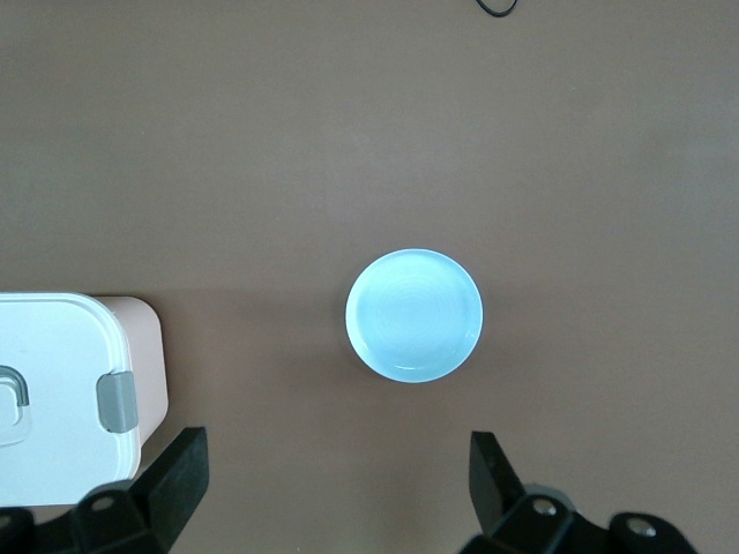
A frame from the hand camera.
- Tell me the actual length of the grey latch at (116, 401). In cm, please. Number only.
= 7
